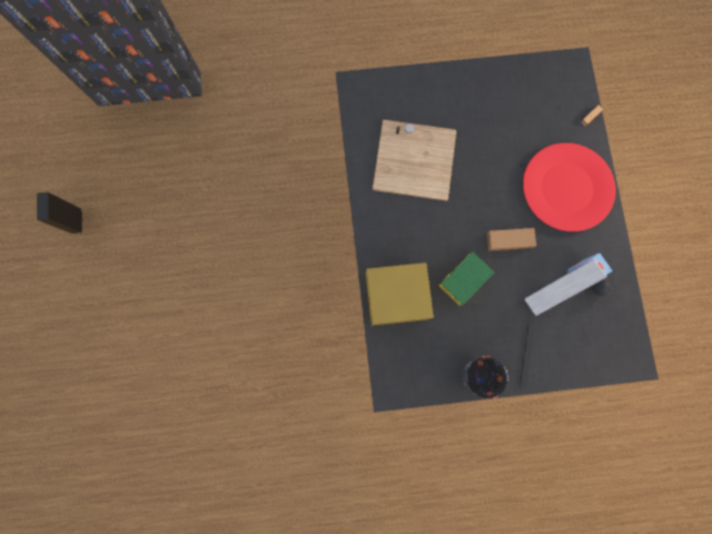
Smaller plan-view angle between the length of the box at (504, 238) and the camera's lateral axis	4 deg
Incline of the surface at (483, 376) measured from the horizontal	0 deg
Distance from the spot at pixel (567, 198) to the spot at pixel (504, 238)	8.3 inches
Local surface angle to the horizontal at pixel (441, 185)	0 deg
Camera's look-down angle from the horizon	81 deg
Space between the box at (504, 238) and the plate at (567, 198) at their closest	1.3 inches
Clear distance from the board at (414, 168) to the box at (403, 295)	7.4 inches
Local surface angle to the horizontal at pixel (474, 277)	0 deg
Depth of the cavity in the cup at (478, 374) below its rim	3.2 inches
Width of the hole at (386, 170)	0.9 inches
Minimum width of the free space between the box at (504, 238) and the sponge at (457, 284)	1.6 inches
